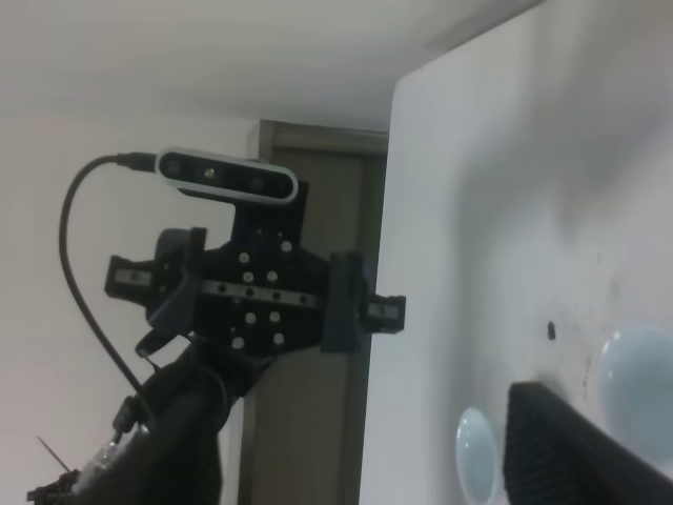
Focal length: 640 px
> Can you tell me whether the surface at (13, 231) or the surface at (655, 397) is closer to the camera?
surface at (655, 397)
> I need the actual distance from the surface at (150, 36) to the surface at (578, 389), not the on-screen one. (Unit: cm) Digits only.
55.7
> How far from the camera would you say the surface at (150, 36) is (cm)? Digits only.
68.5
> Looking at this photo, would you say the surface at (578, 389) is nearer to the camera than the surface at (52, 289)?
Yes.
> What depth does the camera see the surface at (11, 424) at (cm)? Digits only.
104.0
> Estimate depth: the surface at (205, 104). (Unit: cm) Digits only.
95.9
